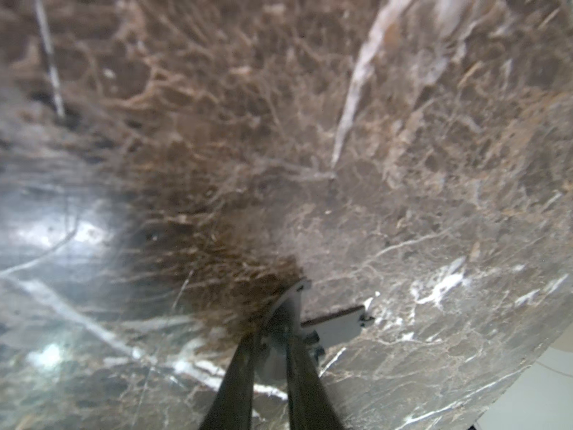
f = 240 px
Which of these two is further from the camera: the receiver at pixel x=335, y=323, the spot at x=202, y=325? receiver at pixel x=335, y=323
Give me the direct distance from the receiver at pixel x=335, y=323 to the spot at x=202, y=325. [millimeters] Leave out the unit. 56
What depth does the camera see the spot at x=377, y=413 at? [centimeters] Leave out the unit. 17.7
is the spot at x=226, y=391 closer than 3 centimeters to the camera no
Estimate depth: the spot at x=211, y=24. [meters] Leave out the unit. 0.047
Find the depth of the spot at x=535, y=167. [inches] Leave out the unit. 4.2
